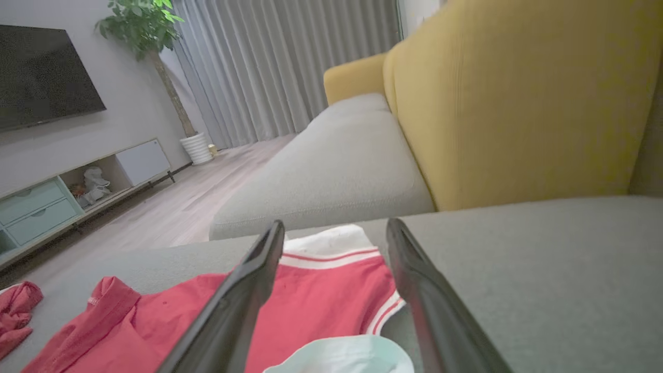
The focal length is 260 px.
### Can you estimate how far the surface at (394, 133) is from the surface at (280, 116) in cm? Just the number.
312.7

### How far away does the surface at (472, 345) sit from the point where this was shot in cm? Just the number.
5.7

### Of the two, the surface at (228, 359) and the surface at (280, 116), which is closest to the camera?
surface at (228, 359)

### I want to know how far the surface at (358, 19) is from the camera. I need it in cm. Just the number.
307.4

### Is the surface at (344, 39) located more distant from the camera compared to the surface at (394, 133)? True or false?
True.

